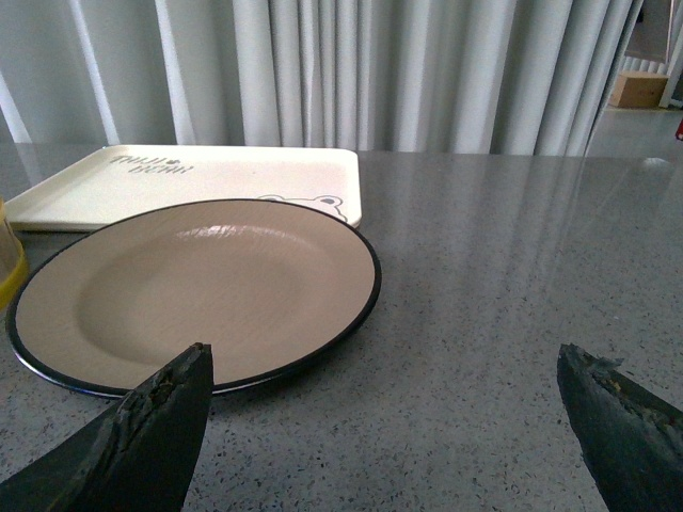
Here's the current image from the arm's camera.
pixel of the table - x=512, y=268
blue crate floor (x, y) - Blue crate floor not found.
